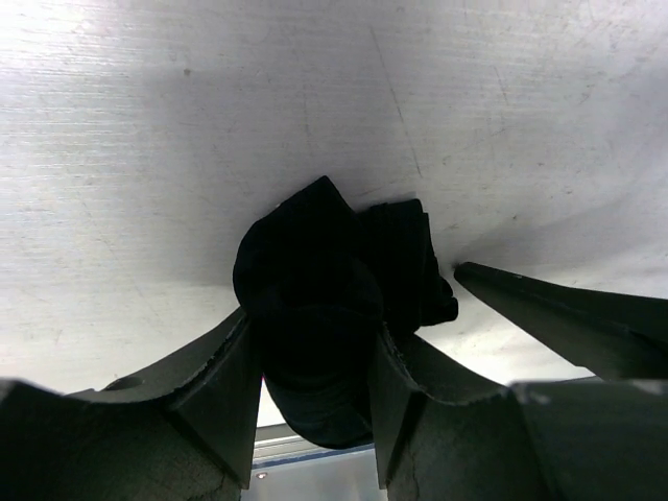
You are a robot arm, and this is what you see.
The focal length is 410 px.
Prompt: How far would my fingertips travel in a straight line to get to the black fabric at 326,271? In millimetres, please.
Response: 30 mm

